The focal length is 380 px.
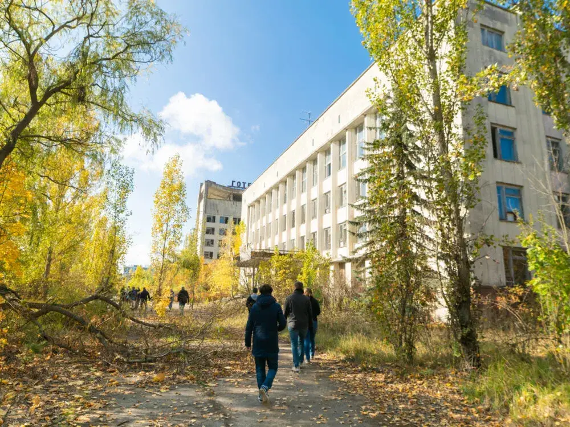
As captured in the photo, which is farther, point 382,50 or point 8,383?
point 382,50

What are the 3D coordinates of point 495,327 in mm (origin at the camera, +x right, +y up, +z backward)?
(6473, -3522, -11609)

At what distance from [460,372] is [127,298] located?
12.1 meters

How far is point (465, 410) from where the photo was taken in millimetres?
5930

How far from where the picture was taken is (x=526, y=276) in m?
18.8

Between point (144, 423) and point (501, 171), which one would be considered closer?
point (144, 423)

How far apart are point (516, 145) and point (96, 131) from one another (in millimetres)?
20144

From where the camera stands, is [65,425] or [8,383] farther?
[8,383]

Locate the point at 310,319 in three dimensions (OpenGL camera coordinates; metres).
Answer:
(0.62, -2.58, -9.20)

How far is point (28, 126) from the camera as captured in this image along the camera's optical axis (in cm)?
1049

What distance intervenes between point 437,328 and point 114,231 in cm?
1612

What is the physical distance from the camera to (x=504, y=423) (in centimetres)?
524

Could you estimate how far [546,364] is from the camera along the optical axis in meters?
6.73

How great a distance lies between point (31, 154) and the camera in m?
10.3

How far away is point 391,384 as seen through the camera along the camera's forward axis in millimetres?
7531

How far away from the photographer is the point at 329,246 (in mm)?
30703

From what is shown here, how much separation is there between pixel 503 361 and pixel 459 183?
148 inches

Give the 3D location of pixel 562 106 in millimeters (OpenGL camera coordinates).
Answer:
(5745, 2214, -7805)

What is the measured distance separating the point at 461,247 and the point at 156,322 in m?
9.32

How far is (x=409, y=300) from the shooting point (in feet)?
29.2

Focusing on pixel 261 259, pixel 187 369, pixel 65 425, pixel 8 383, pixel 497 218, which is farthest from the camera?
pixel 261 259

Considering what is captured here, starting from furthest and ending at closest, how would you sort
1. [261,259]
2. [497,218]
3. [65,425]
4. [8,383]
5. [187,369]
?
[261,259] → [497,218] → [187,369] → [8,383] → [65,425]

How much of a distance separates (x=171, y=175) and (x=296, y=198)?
15.1 meters
